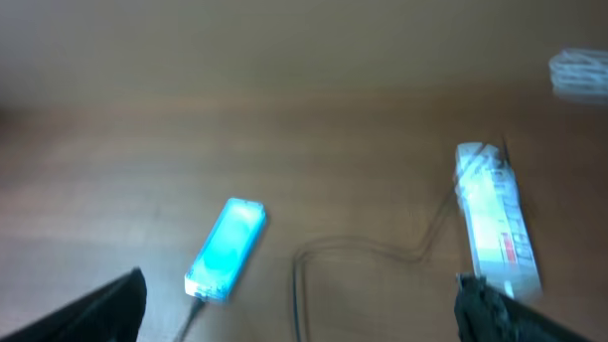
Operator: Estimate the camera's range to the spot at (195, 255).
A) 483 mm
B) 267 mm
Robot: A)
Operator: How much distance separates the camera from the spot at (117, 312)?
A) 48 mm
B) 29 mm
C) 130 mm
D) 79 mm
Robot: D)
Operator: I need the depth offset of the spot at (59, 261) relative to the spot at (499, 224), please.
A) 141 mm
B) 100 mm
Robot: B)
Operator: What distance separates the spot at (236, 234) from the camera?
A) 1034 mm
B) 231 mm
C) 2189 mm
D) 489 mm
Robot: D)
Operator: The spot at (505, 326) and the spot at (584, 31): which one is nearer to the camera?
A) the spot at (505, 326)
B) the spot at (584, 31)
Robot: A)
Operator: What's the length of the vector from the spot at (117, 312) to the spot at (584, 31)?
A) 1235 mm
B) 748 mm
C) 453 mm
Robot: B)
